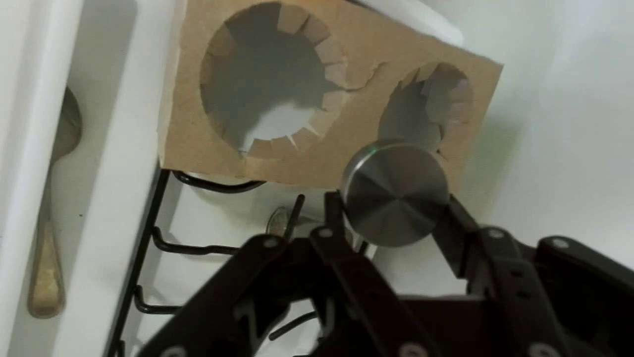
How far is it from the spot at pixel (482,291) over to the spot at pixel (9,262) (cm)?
27.3 cm
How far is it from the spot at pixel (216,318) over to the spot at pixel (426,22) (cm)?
33.3 cm
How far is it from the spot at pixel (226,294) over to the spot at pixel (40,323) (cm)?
28.6 cm
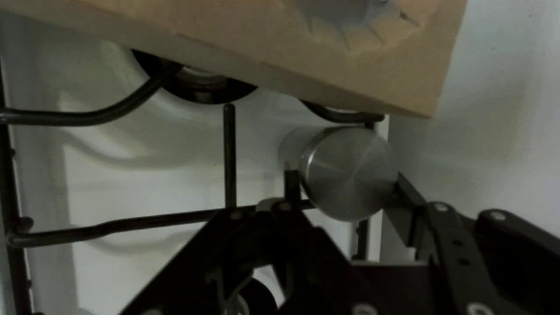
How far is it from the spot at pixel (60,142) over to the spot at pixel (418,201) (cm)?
20.0 cm
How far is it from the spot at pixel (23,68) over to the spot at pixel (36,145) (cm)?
4.2 cm
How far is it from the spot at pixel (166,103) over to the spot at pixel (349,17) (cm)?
14.1 cm
